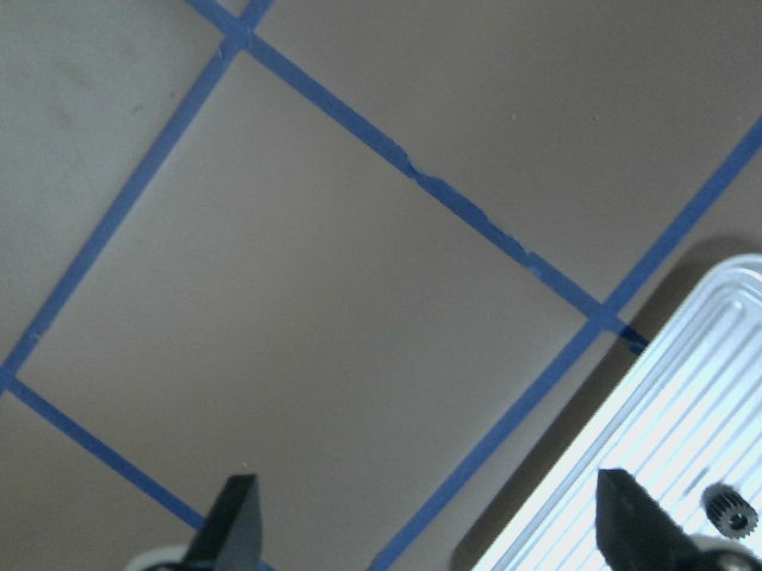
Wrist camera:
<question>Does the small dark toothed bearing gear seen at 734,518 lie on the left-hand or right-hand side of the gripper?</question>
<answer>right</answer>
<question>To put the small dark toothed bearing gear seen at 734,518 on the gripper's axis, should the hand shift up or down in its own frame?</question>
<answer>down</answer>
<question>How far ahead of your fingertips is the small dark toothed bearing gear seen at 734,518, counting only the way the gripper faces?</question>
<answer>approx. 0.126m</answer>
